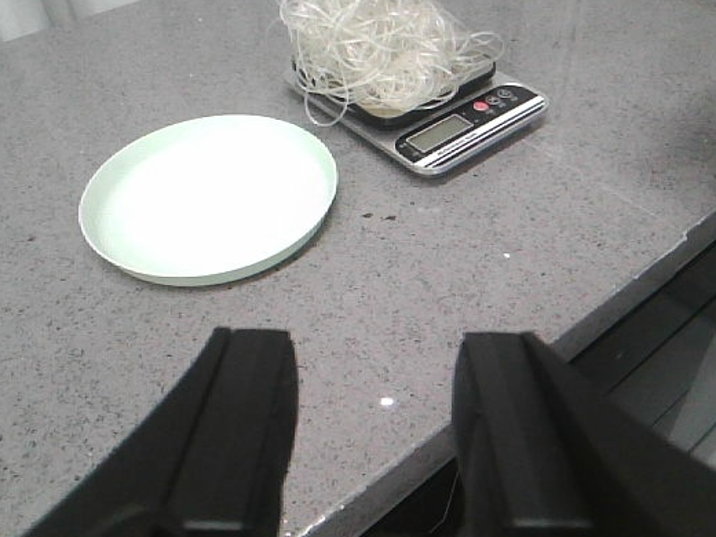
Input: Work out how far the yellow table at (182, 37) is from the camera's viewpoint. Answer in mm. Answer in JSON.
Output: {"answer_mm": null}
